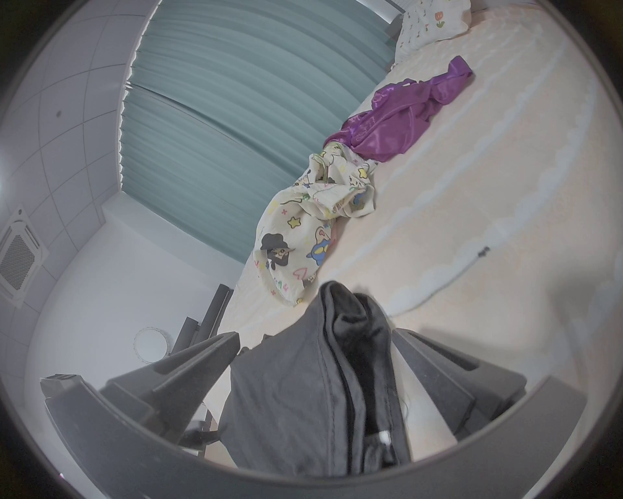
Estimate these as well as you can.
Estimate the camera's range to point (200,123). About 121.6cm.
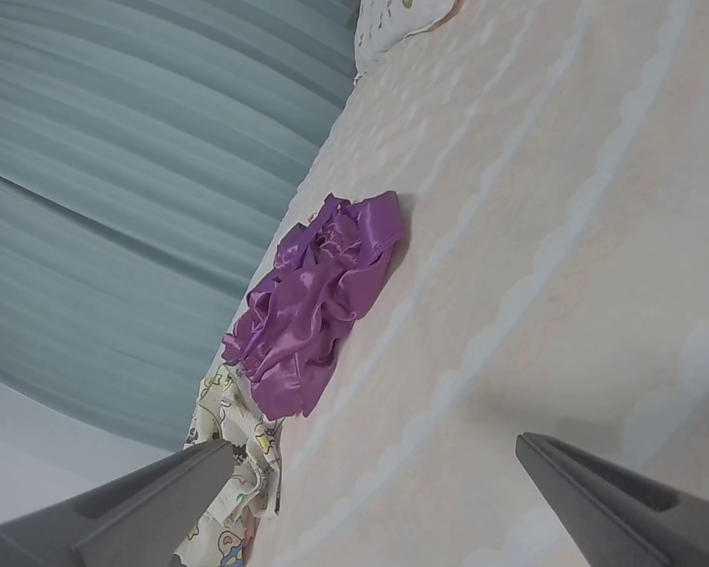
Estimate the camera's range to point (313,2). About 111.6cm.
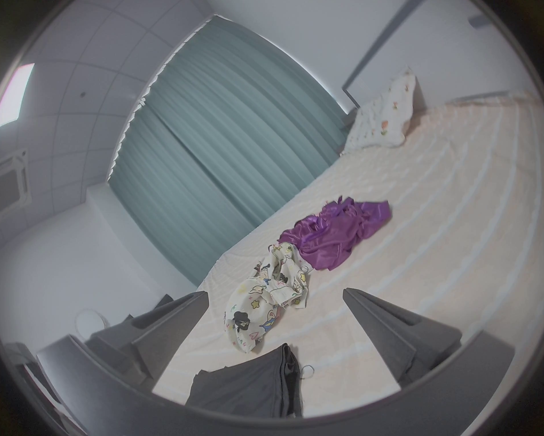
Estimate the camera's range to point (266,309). About 30.3cm.
